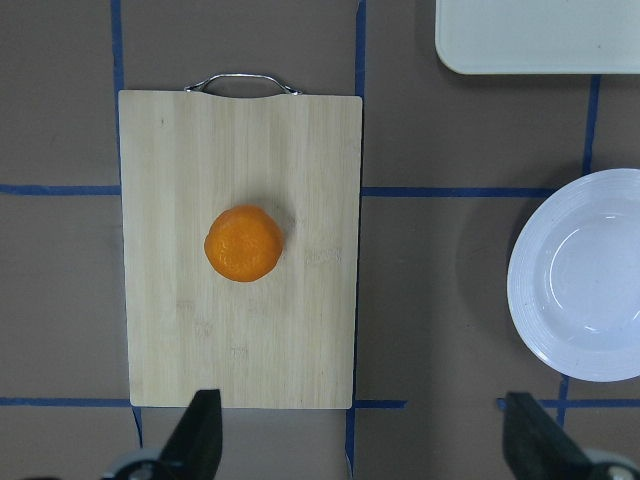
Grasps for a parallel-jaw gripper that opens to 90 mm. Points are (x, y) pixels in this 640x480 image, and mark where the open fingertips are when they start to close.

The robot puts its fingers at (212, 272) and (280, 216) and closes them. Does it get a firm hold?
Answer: Yes

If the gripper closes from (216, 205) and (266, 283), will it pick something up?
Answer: Yes

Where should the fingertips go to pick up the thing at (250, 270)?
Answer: [[210, 210], [279, 273]]

